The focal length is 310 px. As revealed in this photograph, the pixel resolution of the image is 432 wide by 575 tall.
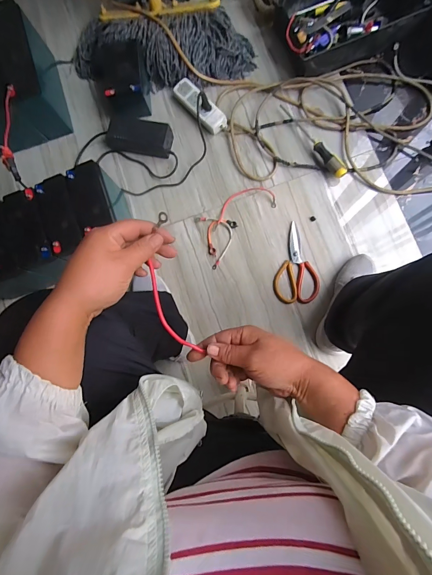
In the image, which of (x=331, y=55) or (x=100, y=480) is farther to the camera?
(x=331, y=55)

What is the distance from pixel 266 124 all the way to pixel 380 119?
30.8 centimetres

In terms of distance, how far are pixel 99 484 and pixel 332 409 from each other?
23.0 cm

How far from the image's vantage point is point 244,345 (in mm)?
362

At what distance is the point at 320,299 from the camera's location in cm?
76.0

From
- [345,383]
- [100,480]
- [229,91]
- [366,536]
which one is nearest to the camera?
[366,536]

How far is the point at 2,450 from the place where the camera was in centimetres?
23.2

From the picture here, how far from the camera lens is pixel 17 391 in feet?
0.84

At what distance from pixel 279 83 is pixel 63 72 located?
655 mm

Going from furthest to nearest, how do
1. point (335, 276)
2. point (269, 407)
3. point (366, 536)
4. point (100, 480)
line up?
point (335, 276) → point (269, 407) → point (100, 480) → point (366, 536)

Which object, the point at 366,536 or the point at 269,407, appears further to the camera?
the point at 269,407

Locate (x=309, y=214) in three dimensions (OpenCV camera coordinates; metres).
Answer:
(0.243, -0.190, 0.797)

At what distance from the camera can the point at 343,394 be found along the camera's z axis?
32.2cm

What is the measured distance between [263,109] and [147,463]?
889 millimetres

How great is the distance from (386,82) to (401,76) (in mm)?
37

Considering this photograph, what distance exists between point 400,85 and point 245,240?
59.4 cm

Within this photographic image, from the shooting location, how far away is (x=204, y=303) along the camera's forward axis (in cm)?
78.9

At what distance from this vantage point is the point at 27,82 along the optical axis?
778 mm

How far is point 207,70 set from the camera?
0.85m

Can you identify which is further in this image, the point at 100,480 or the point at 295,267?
the point at 295,267

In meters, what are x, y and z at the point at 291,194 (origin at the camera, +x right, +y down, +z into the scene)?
(0.199, -0.245, 0.808)

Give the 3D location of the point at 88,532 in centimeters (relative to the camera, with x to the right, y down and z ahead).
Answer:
(-8.5, 16.4, 20.4)

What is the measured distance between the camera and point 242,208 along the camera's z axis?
32.00 inches
